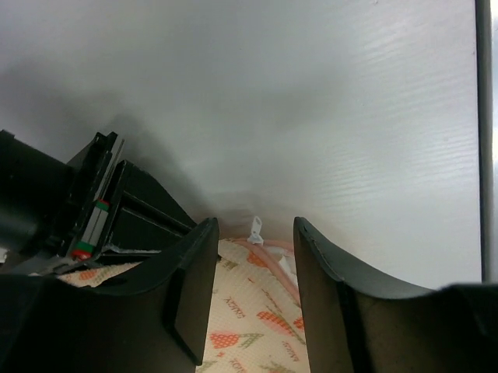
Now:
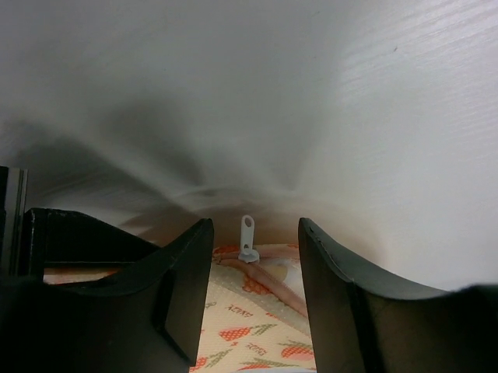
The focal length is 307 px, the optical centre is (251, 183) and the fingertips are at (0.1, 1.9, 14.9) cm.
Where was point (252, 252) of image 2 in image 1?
[258, 236]
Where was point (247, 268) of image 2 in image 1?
[252, 247]
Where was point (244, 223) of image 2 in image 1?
[255, 220]
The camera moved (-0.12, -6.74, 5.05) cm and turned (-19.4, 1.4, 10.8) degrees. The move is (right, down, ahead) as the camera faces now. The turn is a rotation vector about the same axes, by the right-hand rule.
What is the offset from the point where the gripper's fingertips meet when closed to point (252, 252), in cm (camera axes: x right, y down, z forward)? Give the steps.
Same point in image 1: (258, 236)
Lens distortion: small
Corrected for the turn = (258, 236) rotated by (19.4, -1.4, -10.8) degrees = (250, 130)
Shift in y = 130 - 252 = -122 px
Pixels from centre = 130 - 183 = -53 px
Depth = (focal length * move down - pixels from centre * move ahead) / shift = (307 * (-6.74) - (-53) * 5.05) / (-122) = (-2069.18 - (-267.65)) / (-122) = -1801.53 / (-122) = 14.8 cm
Right of the camera = (x - centre x) * depth / focal length = (252 - 251) * 14.8 / 307 = 0.0 cm
Down from the camera = (y - centre y) * depth / focal length = (252 - 183) * 14.8 / 307 = 3.3 cm
Offset = (right, down, depth) - fingertips = (0.0, 3.3, 14.8) - (0.1, 1.9, 14.9) = (-0.1, 1.4, -0.1) cm
If I closed now, would that point be between the fingertips? yes
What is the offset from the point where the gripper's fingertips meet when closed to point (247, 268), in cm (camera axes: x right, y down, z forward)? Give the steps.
Same point in image 1: (252, 247)
Lens distortion: small
Corrected for the turn = (252, 247) rotated by (19.4, -1.4, -10.8) degrees = (247, 142)
Shift in y = 142 - 268 = -126 px
Pixels from centre = 142 - 183 = -41 px
Depth = (focal length * move down - pixels from centre * move ahead) / shift = (307 * (-6.74) - (-41) * 5.05) / (-126) = (-2069.18 - (-207.05)) / (-126) = -1862.13 / (-126) = 14.8 cm
Right of the camera = (x - centre x) * depth / focal length = (247 - 251) * 14.8 / 307 = -0.2 cm
Down from the camera = (y - centre y) * depth / focal length = (268 - 183) * 14.8 / 307 = 4.1 cm
Offset = (right, down, depth) - fingertips = (-0.2, 4.1, 14.8) - (0.1, 1.9, 14.9) = (-0.3, 2.2, -0.1) cm
If I closed now, would that point be between the fingertips? maybe
